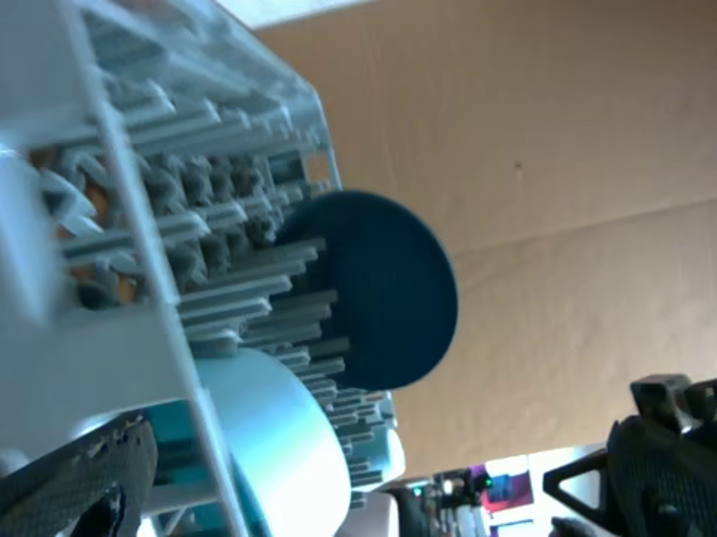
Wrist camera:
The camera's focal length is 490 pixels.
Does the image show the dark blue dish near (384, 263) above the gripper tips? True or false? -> true
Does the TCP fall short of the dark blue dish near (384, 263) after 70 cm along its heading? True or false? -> false
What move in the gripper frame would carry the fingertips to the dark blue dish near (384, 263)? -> 0.2 cm to the left / 12.5 cm down / 34.4 cm forward
